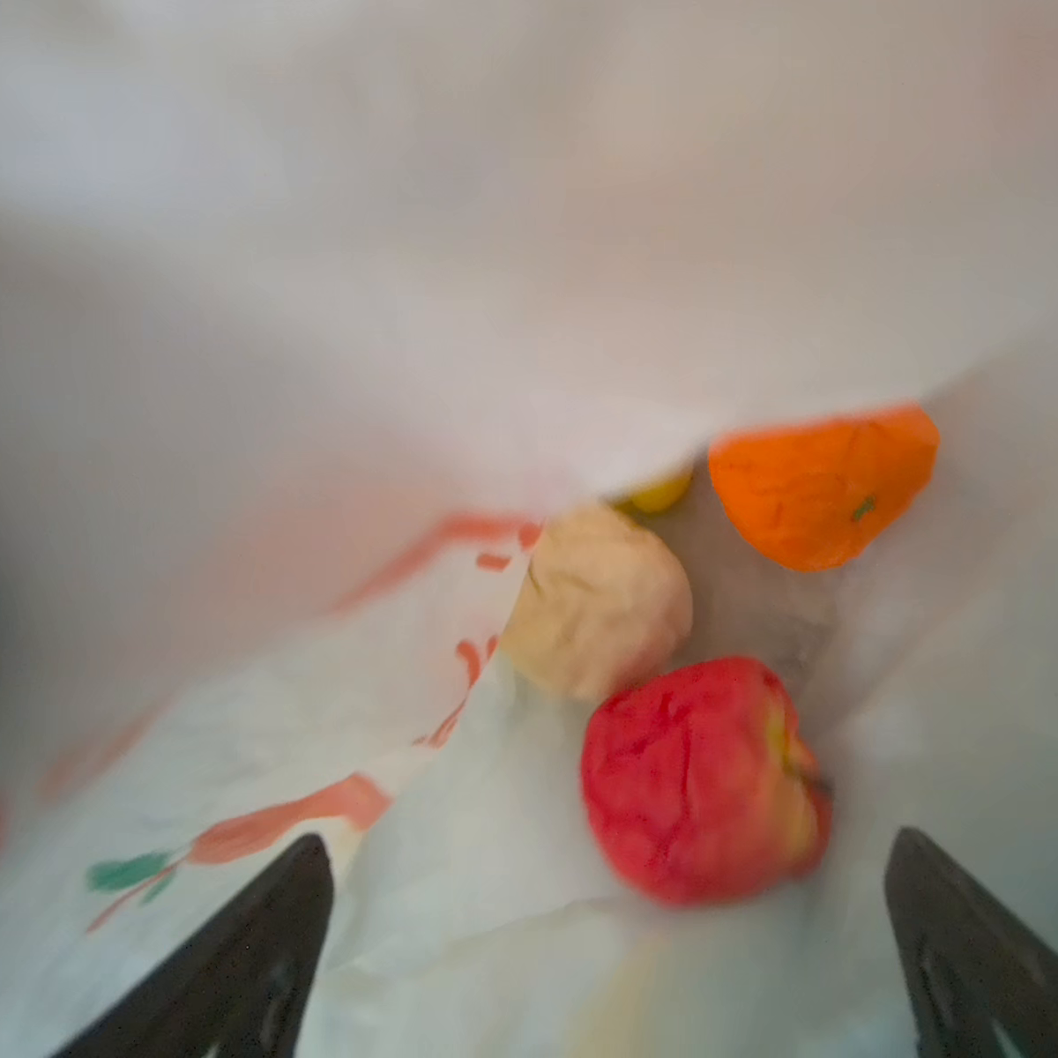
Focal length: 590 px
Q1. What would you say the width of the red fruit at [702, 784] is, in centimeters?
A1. It measures about 7.0 cm.

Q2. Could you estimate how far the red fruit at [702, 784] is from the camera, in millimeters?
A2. Maybe 173 mm.

